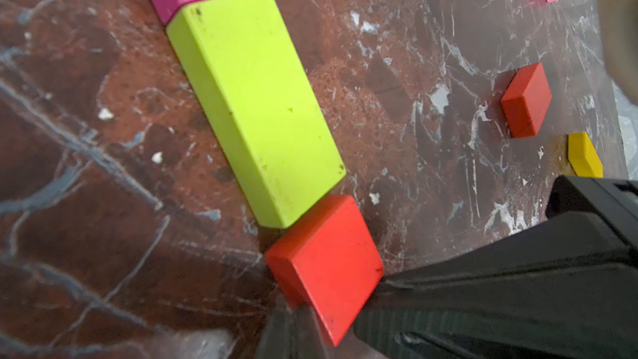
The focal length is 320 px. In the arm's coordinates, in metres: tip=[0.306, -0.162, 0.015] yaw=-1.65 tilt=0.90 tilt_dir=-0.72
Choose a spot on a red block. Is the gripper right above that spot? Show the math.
Red block: pixel (327, 266)
Spot straight below the gripper: (279, 317)
Error right in the image ≈ 0.006 m
Error up in the image ≈ 0.016 m
Image right, in the arm's axes = (cos(yaw), sin(yaw)) = (cos(-1.65), sin(-1.65)) = (-0.079, -0.997)
Image up, in the arm's axes = (-sin(yaw), cos(yaw)) = (0.997, -0.079)
Move = error right * image right + error up * image up = 0.006 * (-0.079, -0.997) + 0.016 * (0.997, -0.079) = (0.015, -0.007) m
New position = tip + move = (0.306, -0.162) + (0.015, -0.007) = (0.321, -0.169) m
Distance to move = sqrt(0.015^2 + (-0.007)^2) = 0.017 m
Lined up (within 0.02 m)? 0.017 < 0.02, so yes
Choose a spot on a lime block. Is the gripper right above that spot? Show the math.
Lime block: pixel (256, 102)
Spot straight below the gripper: (279, 317)
Error right in the image ≈ -0.020 m
Error up in the image ≈ 0.057 m
Image right, in the arm's axes = (cos(yaw), sin(yaw)) = (cos(-1.65), sin(-1.65)) = (-0.079, -0.997)
Image up, in the arm's axes = (-sin(yaw), cos(yaw)) = (0.997, -0.079)
Move = error right * image right + error up * image up = -0.020 * (-0.079, -0.997) + 0.057 * (0.997, -0.079) = (0.058, 0.015) m
New position = tip + move = (0.306, -0.162) + (0.058, 0.015) = (0.364, -0.147) m
Distance to move = sqrt(0.058^2 + 0.015^2) = 0.060 m
Lined up (within 0.02 m)? 0.060 >= 0.02, so no
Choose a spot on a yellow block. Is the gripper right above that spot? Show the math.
Yellow block: pixel (583, 154)
Spot straight below the gripper: (279, 317)
Error right in the image ≈ 0.340 m
Error up in the image ≈ 0.080 m
Image right, in the arm's axes = (cos(yaw), sin(yaw)) = (cos(-1.65), sin(-1.65)) = (-0.079, -0.997)
Image up, in the arm's axes = (-sin(yaw), cos(yaw)) = (0.997, -0.079)
Move = error right * image right + error up * image up = 0.340 * (-0.079, -0.997) + 0.080 * (0.997, -0.079) = (0.053, -0.345) m
New position = tip + move = (0.306, -0.162) + (0.053, -0.345) = (0.359, -0.507) m
Distance to move = sqrt(0.053^2 + (-0.345)^2) = 0.349 m
Lined up (within 0.02 m)? 0.349 >= 0.02, so no
